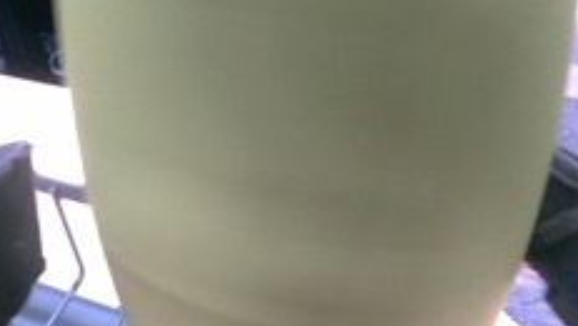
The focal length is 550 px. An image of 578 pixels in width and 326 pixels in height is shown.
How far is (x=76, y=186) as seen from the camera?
20.6 cm

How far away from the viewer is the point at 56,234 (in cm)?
31.0

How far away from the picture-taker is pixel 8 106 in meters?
0.40

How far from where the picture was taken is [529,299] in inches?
11.59

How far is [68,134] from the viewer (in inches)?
14.98

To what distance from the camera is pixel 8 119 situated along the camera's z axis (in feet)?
1.28

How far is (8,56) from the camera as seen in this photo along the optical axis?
1344mm

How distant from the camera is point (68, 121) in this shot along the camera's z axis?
39.1 cm

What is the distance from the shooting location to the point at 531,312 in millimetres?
288
